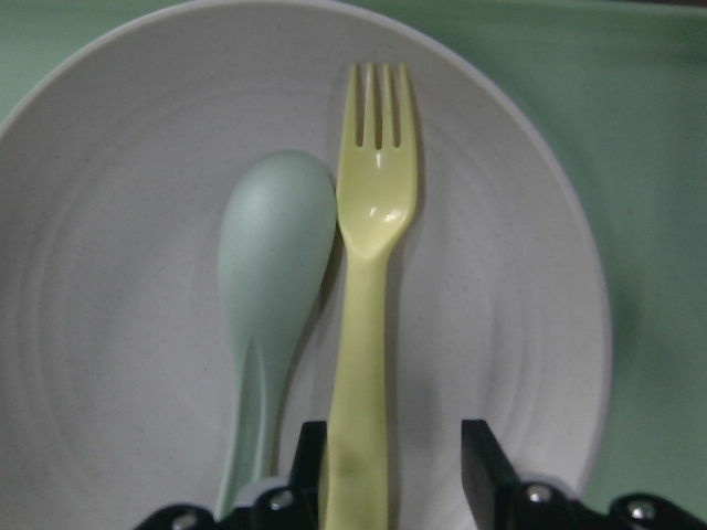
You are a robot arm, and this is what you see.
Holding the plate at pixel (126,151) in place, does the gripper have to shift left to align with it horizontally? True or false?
true
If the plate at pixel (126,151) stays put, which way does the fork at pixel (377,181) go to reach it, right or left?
left
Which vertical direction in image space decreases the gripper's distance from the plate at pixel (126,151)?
up
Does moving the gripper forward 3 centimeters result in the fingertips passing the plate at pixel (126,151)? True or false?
true
